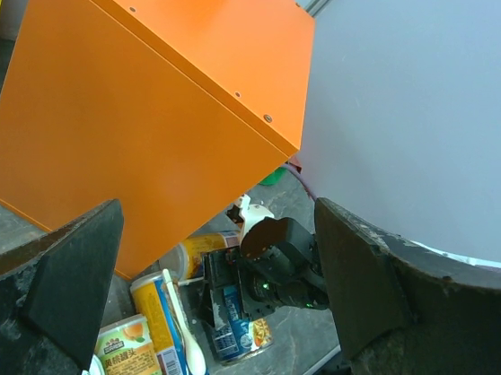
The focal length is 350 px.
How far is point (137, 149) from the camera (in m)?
0.331
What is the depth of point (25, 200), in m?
0.434
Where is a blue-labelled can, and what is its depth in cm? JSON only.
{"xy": [239, 339], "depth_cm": 47.5}
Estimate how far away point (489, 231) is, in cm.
68.3
